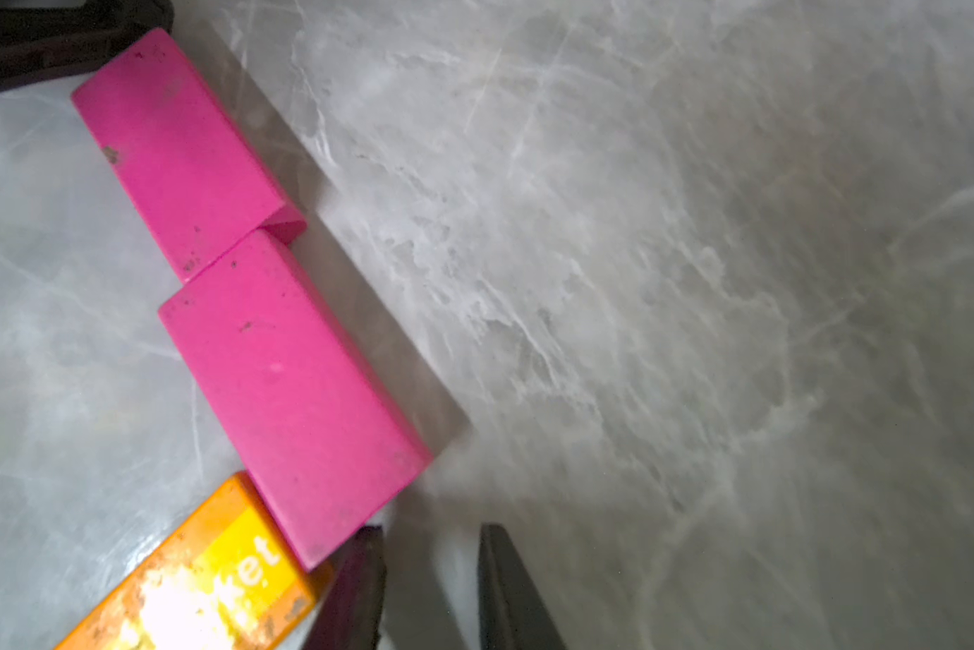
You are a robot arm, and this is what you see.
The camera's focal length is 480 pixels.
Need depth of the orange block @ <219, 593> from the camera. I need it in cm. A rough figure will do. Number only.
9
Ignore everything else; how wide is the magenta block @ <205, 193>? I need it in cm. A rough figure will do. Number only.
3
